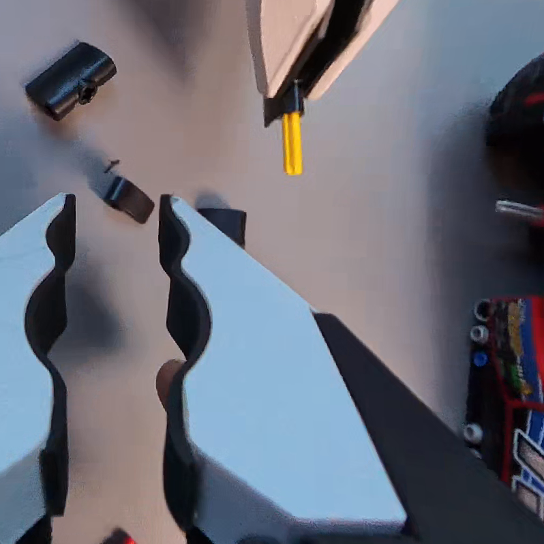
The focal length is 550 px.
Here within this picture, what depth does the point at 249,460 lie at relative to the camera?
0.07 metres

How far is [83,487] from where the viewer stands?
14.8 cm

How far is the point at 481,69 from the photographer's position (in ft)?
0.75

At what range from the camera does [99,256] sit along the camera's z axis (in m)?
0.15

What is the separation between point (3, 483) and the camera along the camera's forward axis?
2.39 inches

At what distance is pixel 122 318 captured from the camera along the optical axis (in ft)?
0.52
